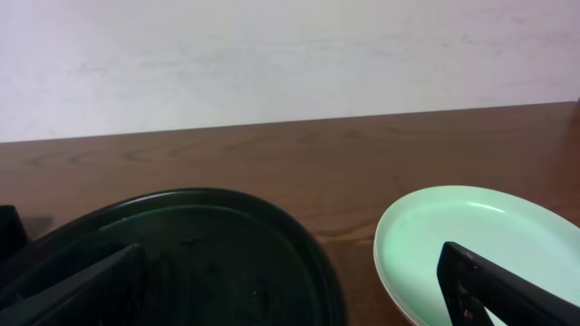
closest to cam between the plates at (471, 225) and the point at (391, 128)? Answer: The plates at (471, 225)
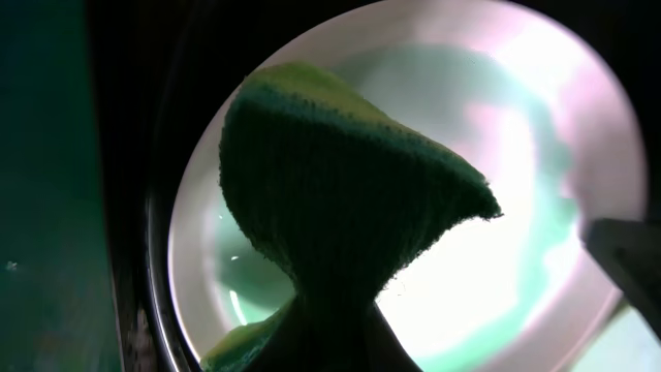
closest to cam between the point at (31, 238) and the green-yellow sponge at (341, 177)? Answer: The green-yellow sponge at (341, 177)
